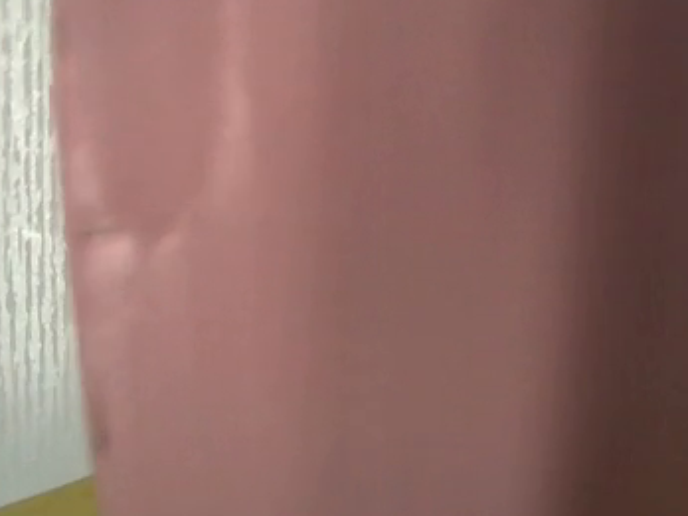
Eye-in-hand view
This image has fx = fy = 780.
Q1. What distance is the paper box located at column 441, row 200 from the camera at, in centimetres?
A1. 4.9cm.

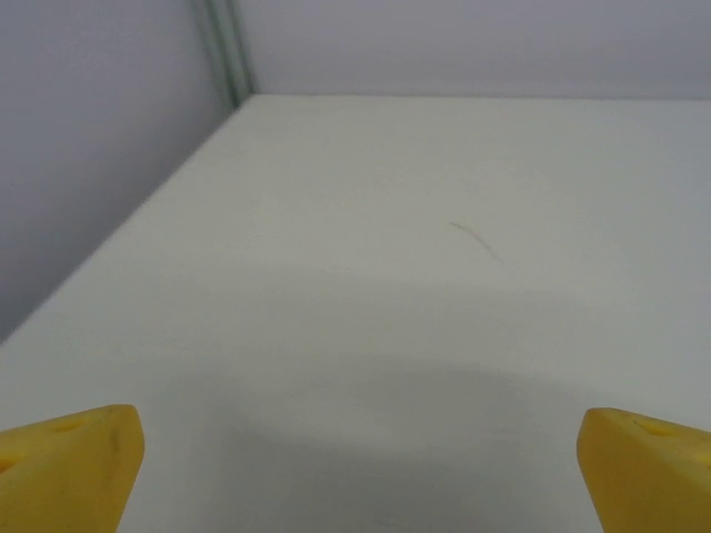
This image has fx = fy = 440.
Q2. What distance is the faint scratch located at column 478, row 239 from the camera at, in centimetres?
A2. 25.8cm.

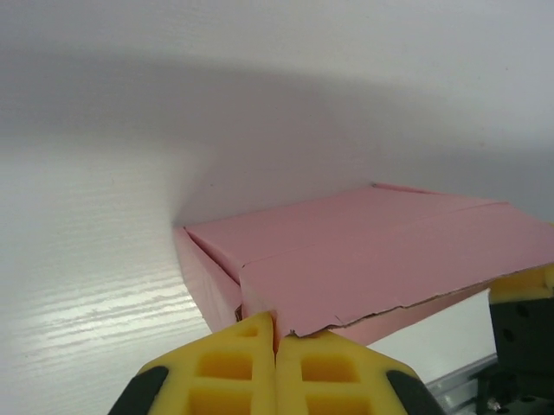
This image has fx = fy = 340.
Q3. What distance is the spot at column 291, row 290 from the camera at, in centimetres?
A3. 9.8cm.

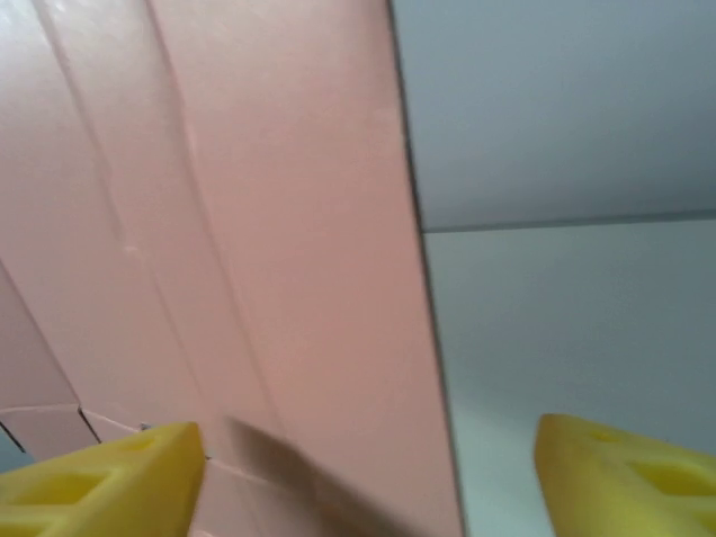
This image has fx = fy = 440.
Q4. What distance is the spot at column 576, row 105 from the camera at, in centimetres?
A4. 50.1cm.

